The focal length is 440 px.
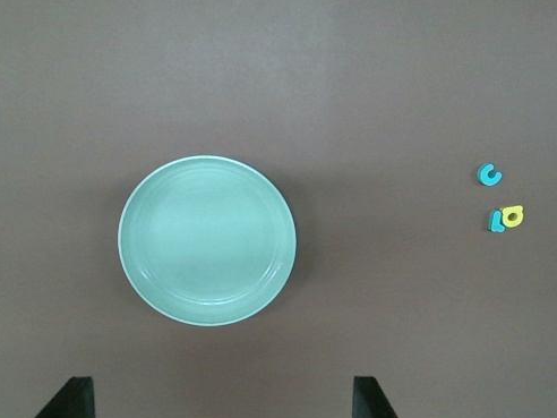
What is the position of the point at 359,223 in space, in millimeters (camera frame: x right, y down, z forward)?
(94, 17, 520)

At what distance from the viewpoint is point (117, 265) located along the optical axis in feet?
1.661

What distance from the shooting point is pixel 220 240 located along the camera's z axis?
506 millimetres

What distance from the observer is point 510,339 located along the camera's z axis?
22.39 inches

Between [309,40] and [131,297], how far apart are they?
35.7 cm

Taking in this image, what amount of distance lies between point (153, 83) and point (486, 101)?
36.7 centimetres

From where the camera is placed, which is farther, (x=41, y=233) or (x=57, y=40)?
(x=41, y=233)

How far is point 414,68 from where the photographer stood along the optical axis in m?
0.488

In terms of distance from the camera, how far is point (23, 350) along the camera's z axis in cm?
51.9

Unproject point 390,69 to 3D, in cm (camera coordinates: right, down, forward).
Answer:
(12.0, -15.1, 48.6)

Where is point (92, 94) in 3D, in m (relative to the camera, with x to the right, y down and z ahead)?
(-0.202, -0.124, 0.465)

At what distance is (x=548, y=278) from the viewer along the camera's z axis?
555 mm

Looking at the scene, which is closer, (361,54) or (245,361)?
(361,54)

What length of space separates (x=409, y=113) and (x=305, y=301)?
0.249m

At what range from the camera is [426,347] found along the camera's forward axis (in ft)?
1.841

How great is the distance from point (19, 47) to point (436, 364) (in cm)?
61.4

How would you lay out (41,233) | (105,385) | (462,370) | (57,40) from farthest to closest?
(462,370)
(105,385)
(41,233)
(57,40)

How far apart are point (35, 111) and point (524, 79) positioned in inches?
21.18

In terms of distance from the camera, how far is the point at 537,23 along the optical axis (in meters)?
0.489

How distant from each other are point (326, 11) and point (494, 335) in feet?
1.447

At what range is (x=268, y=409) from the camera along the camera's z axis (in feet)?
1.845

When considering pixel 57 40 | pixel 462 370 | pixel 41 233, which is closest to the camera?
pixel 57 40

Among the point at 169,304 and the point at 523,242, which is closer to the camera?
the point at 169,304
